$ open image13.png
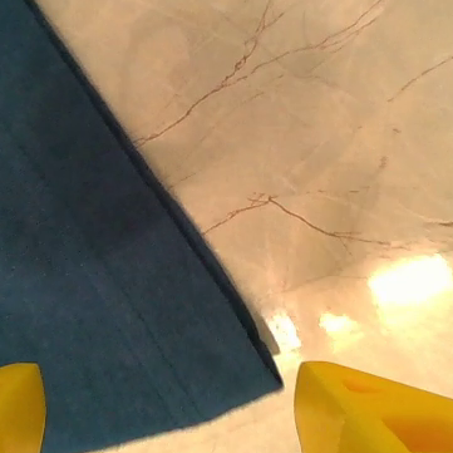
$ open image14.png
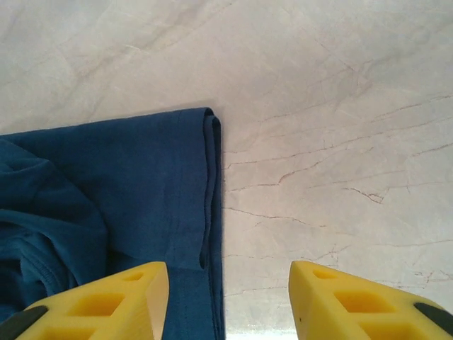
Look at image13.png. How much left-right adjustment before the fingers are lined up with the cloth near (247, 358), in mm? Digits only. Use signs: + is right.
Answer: 19
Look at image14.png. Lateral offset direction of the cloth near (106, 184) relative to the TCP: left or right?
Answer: left
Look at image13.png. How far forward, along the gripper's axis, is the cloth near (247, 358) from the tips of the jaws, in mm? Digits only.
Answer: 21
